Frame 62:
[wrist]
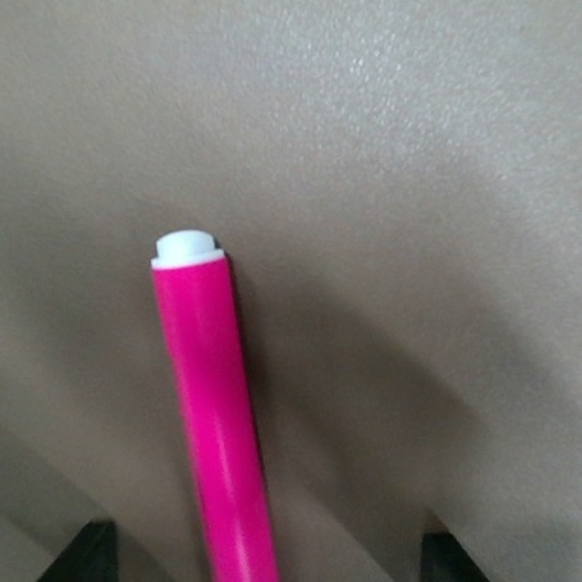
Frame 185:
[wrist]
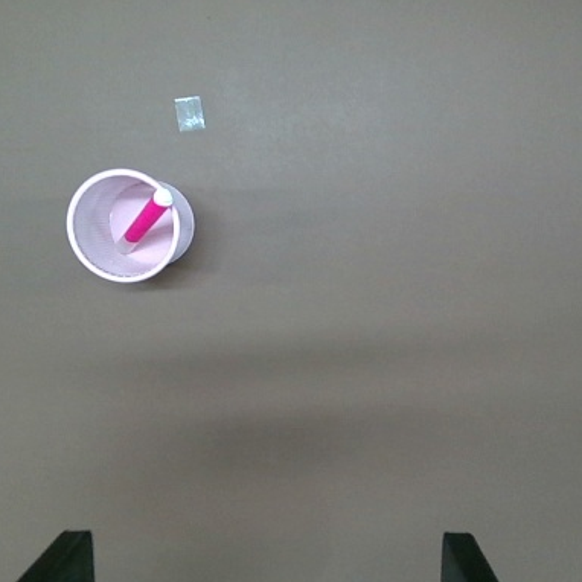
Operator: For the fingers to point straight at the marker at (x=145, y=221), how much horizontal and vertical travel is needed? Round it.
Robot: The end effector points straight at the marker at (x=145, y=221) after shifting 13 centimeters left and 12 centimeters up.
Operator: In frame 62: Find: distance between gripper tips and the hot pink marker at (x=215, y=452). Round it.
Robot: Distance from the claw tips to the hot pink marker at (x=215, y=452) is estimated at 5 centimeters.
